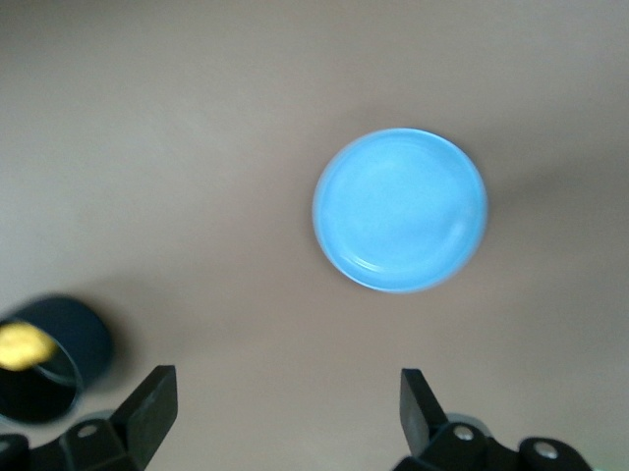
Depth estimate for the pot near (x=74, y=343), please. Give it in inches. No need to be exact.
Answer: Maybe 20 inches.
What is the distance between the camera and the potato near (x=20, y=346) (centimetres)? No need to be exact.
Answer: I'd estimate 53 centimetres.
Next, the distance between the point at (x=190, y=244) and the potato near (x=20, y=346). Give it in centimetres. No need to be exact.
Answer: My estimate is 28 centimetres.
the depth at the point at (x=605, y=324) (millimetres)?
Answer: It's roughly 492 millimetres from the lens.
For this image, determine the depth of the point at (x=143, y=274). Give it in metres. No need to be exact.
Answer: 0.54 metres.
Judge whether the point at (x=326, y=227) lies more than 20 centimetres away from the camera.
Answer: yes
